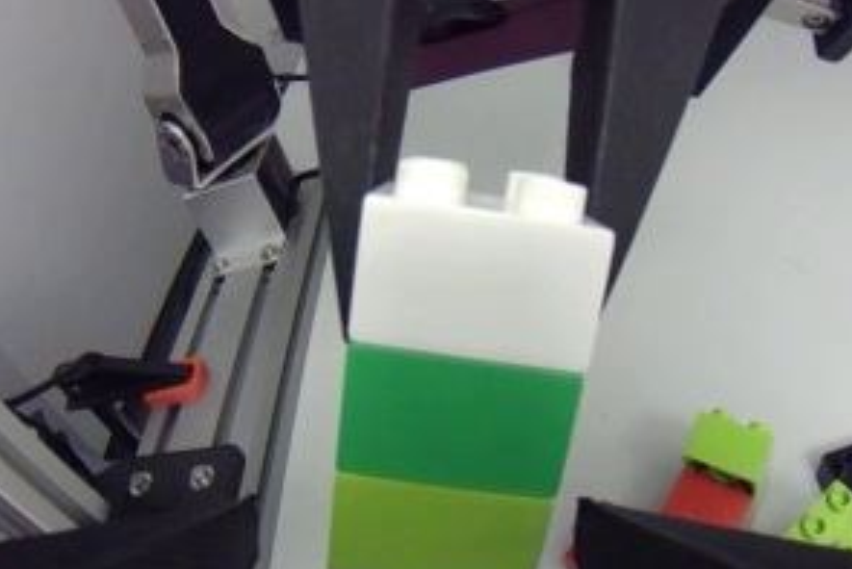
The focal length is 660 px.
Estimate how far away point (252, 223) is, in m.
0.435
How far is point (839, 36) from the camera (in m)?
0.111
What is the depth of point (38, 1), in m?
1.342
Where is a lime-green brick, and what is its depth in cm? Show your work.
Pixel: (449, 532)
Edges: (330, 524), (542, 551)
Apparent size = √((542 − 330)² + (551 − 524)²) = 214 px
True size ≈ 3.1 cm
Distance = focal length × true size ÷ apparent size = 660 × 3.1 ÷ 214 = 9.6 cm
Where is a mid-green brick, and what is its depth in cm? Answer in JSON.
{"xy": [451, 417], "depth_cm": 8.6}
